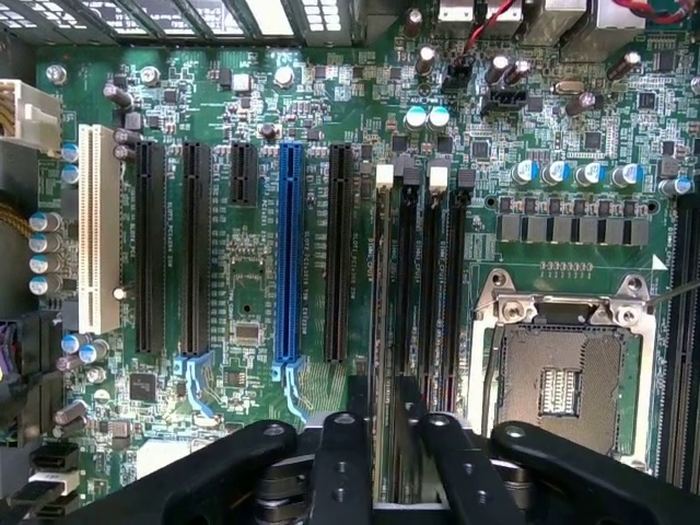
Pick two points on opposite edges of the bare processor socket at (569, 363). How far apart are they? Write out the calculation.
Real size ≈ 7.7 cm
Edges: (470, 356), (652, 370)
Size in pixels = √((652 − 470)² + (370 − 356)²) = 183 px
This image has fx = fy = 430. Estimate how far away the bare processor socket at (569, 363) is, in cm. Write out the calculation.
Distance = focal length × real size / size in pixels = 430 × 7.7 / 183 = 18.1 cm
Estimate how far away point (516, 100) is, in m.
0.17
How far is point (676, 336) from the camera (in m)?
0.18
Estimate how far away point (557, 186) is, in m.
0.18
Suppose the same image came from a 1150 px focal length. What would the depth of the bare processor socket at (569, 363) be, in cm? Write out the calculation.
Distance = focal length × real size / size in pixels = 1150 × 7.7 / 183 = 48.4 cm
